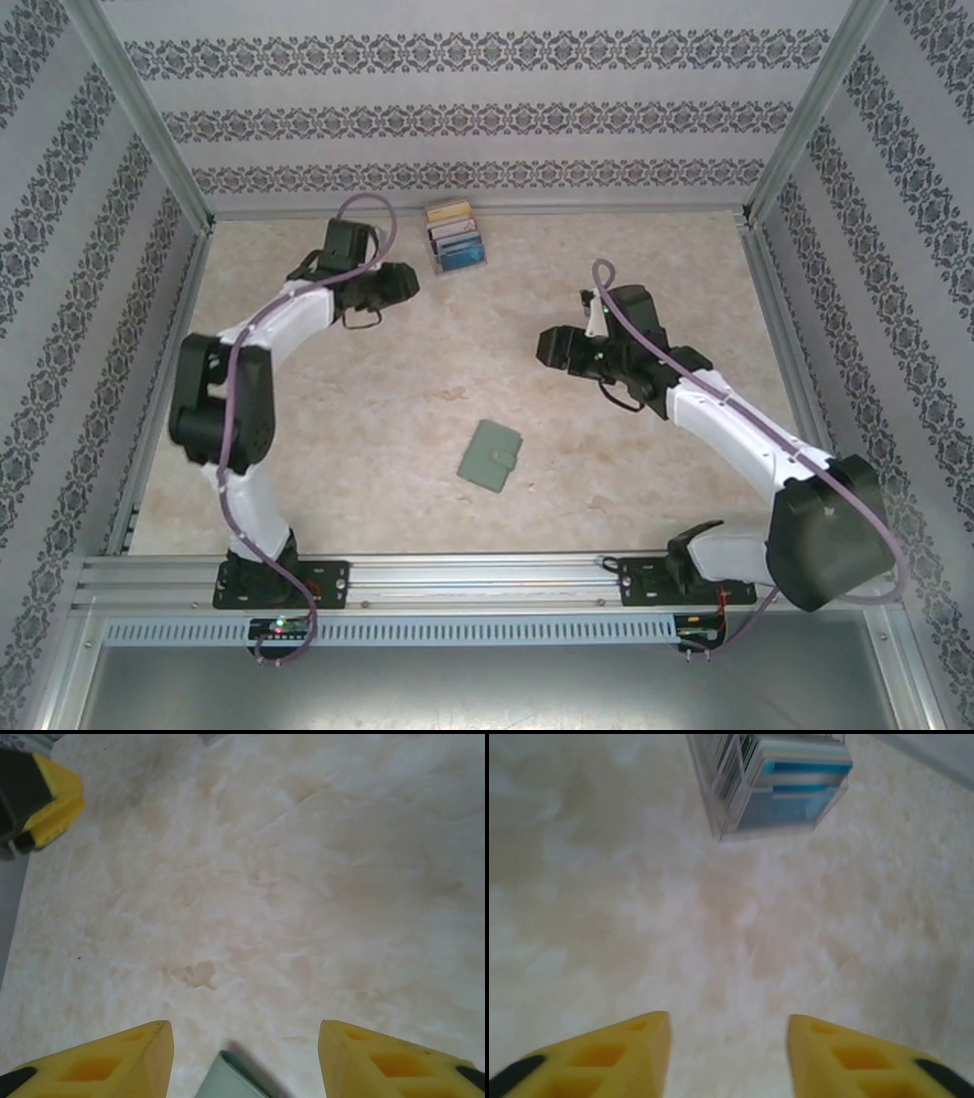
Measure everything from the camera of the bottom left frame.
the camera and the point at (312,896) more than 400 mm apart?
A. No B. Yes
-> A. No
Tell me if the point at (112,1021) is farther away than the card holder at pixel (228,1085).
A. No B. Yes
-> B. Yes
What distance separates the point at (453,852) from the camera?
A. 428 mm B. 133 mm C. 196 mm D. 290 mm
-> C. 196 mm
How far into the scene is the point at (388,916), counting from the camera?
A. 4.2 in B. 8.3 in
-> B. 8.3 in
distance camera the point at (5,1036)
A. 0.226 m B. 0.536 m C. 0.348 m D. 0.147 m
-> B. 0.536 m
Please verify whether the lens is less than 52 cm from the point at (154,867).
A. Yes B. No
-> A. Yes
